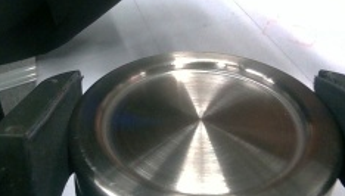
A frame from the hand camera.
**Question:** Which of the round brushed-metal lid seen at (204, 146) and the spot at (158, 20) is at the greater distance from the camera?
**Answer:** The spot at (158, 20).

**Question:** Which of the spot at (297, 88) and the spot at (288, 64) is at the greater distance from the camera?
**Answer:** The spot at (288, 64).

**Question:** Which of the spot at (271, 43) and the spot at (171, 92) is at the greater distance from the camera?
**Answer:** The spot at (271, 43).

